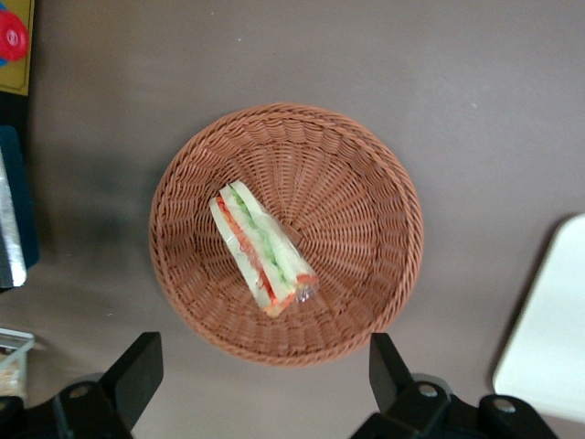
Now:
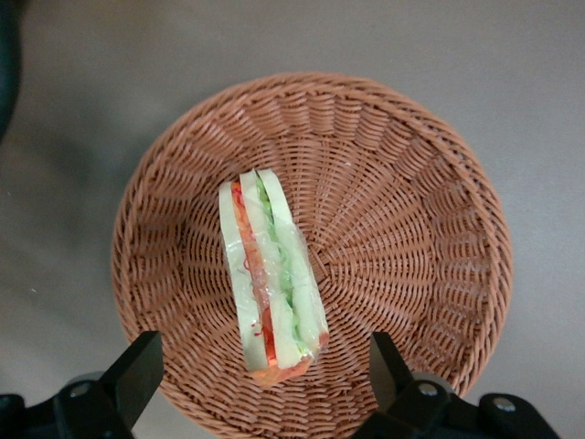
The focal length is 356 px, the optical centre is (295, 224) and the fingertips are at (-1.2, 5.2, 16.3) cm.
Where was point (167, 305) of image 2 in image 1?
[203, 293]
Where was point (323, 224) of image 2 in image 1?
[286, 204]
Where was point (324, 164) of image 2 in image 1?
[273, 163]
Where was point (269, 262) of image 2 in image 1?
[255, 242]
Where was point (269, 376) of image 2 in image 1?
[274, 309]
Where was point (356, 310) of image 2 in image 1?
[330, 253]
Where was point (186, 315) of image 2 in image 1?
[218, 295]
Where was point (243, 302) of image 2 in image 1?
[247, 271]
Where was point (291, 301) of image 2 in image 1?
[275, 261]
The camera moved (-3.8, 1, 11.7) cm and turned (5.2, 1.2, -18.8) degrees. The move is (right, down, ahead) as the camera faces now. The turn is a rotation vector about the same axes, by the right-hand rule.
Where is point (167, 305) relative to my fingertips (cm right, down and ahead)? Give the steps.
Same point in image 1: (203, 293)
Lens distortion: small
Corrected for the turn = (203, 293) rotated by (-5.2, -1.2, 18.8) degrees = (170, 291)
Shift in y = 291 - 305 = -14 px
Pixels from centre = 291 - 224 = 67 px
Depth = (focal length * move down - pixels from centre * move ahead) / shift = (356 * 1 - 67 * 11.7) / (-14) = (356 - 783.9) / (-14) = -427.9 / (-14) = 30.6 cm
Right of the camera = (x - centre x) * depth / focal length = (167 - 295) * 30.6 / 356 = -11.0 cm
Down from the camera = (y - centre y) * depth / focal length = (305 - 224) * 30.6 / 356 = 7.0 cm
From the fingertips = (right, down, depth) - fingertips = (-11.0, 7.0, 30.6) - (-1.2, 5.2, 16.3) = (-9.8, 1.8, 14.3) cm
Is that point where the fingertips would close? no
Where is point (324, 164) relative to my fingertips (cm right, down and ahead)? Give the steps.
Same point in image 1: (273, 163)
Lens distortion: small
Corrected for the turn = (273, 163) rotated by (-5.2, -1.2, 18.8) degrees = (281, 190)
Shift in x = 281 - 324 = -43 px
Pixels from centre = 281 - 295 = -14 px
Depth = (focal length * move right - pixels from centre * move ahead) / shift = (356 * (-3.8) - (-14) * 11.7) / (-43) = (-1352.8 - (-163.8)) / (-43) = -1189 / (-43) = 27.7 cm
Right of the camera = (x - centre x) * depth / focal length = (324 - 295) * 27.7 / 356 = 2.3 cm
Down from the camera = (y - centre y) * depth / focal length = (164 - 224) * 27.7 / 356 = -4.7 cm
From the fingertips = (right, down, depth) - fingertips = (2.3, -4.7, 27.7) - (-1.2, 5.2, 16.3) = (3.5, -9.9, 11.4) cm
Is that point where the fingertips would close? no
